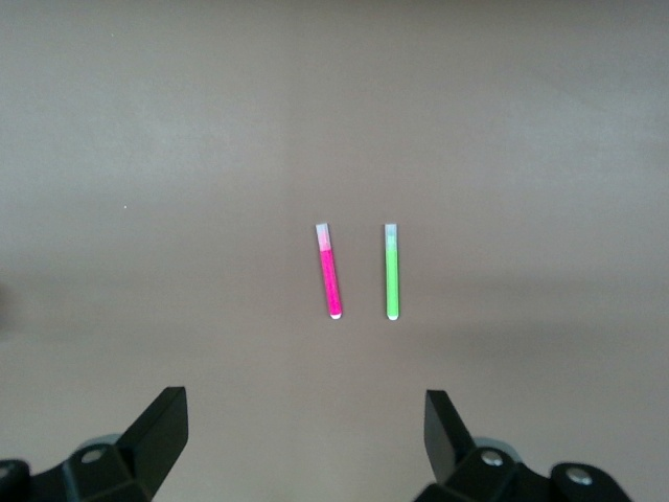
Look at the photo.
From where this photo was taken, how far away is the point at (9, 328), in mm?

It's about 582 millimeters away.

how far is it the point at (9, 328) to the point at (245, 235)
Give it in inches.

Roughly 14.8 inches.

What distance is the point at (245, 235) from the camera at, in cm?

It's roughly 55.6 centimeters from the lens.

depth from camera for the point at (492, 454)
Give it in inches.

I'd say 4.1 inches.

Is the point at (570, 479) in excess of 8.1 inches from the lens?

No

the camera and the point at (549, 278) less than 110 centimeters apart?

Yes

